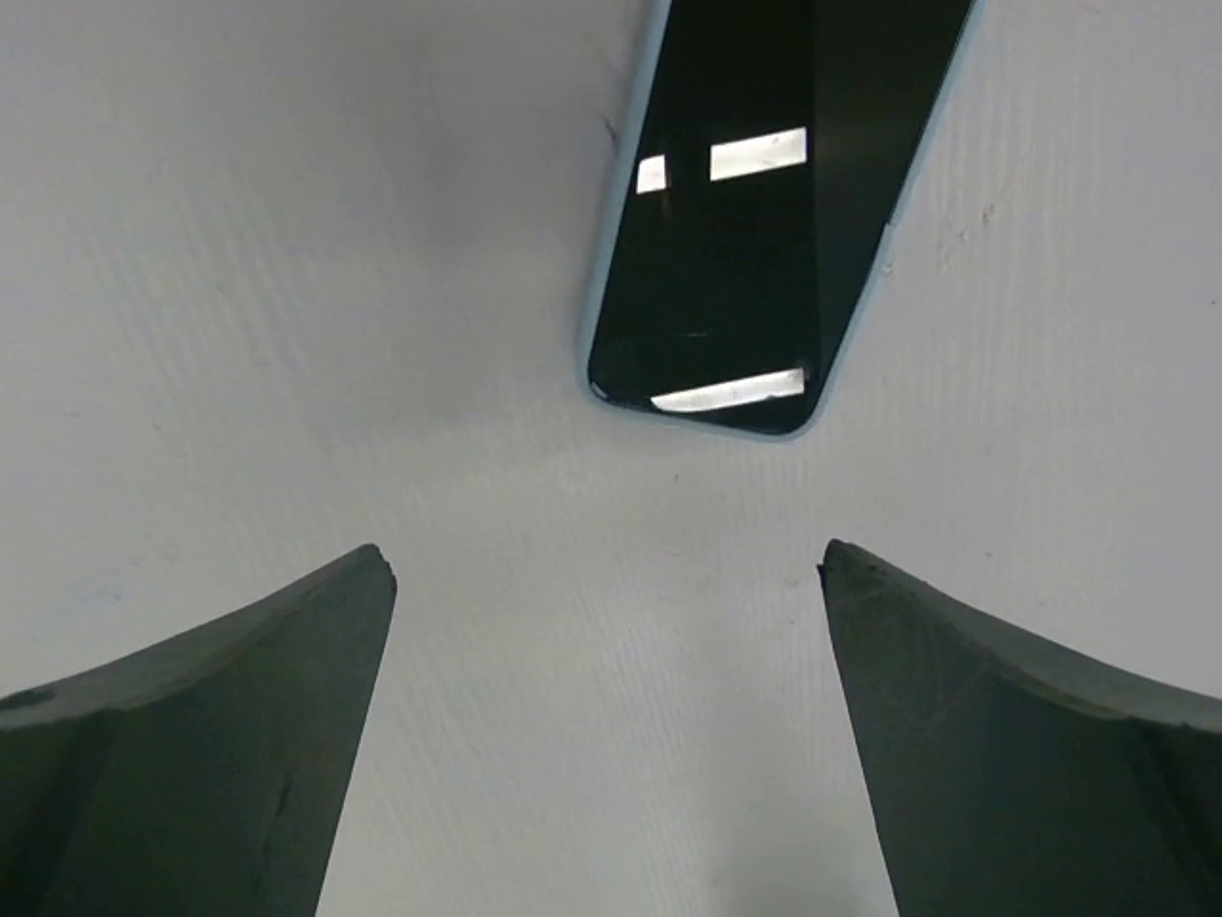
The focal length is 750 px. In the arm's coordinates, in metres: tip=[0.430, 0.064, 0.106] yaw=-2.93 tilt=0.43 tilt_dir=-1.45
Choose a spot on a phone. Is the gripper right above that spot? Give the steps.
Phone: at (778, 113)
Where the gripper would land: (597, 406)
Error right in the image ≈ 0.046 m
Error up in the image ≈ 0.080 m
Image right, in the arm's axes = (cos(yaw), sin(yaw)) = (cos(-2.93), sin(-2.93)) = (-0.978, -0.210)
Image up, in the arm's axes = (-sin(yaw), cos(yaw)) = (0.210, -0.978)
Move = error right * image right + error up * image up = 0.046 * (-0.978, -0.210) + 0.080 * (0.210, -0.978) = (-0.028, -0.088) m
Target = tip + move = (0.430, 0.064) + (-0.028, -0.088) = (0.402, -0.024) m
Length of the move = sqrt((-0.028)^2 + (-0.088)^2) = 0.092 m
Lined up (within 0.02 m)? 0.092 >= 0.02, so no
